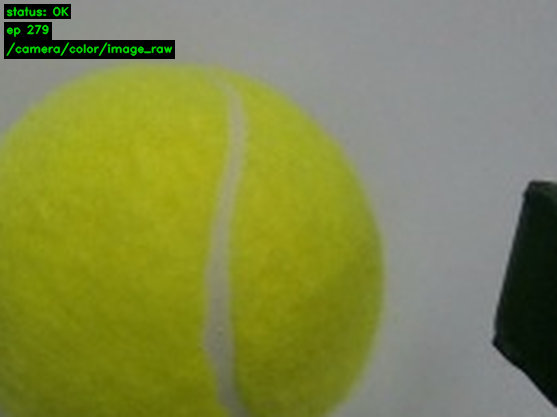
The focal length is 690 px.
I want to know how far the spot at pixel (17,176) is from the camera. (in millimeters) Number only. 85
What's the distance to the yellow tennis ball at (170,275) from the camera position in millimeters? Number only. 79
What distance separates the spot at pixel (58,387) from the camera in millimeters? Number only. 81
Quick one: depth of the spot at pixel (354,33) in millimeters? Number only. 178
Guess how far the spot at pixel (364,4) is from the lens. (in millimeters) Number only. 182
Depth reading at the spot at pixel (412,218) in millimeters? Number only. 165
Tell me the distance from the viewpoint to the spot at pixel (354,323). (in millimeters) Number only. 95
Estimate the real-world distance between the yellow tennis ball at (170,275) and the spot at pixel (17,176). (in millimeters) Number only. 24
